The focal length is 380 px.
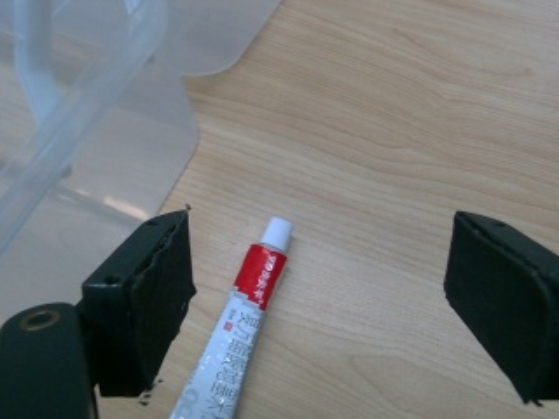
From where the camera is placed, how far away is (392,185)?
0.23 m

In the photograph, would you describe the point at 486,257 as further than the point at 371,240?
No

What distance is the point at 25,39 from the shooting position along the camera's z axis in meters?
0.12

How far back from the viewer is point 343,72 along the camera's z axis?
26.2 cm

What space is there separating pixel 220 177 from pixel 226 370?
0.11 m

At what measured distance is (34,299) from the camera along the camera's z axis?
0.668 ft

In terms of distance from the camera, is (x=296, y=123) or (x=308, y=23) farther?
(x=308, y=23)

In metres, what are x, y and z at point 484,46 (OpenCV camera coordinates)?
(0.148, -0.118, 0.269)

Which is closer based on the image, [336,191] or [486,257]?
[486,257]

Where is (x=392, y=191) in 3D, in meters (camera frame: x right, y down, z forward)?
(0.067, -0.011, 0.225)

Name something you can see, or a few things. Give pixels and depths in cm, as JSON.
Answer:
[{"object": "table", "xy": [441, 131], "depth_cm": 24.1}]

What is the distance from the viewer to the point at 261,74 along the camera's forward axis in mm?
262

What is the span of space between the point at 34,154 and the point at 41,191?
13 mm

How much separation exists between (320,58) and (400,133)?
80 mm

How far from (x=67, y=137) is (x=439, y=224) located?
0.620 feet

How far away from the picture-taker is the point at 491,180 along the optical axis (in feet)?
0.74

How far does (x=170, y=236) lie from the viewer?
0.09m

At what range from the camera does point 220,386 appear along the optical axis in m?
0.17
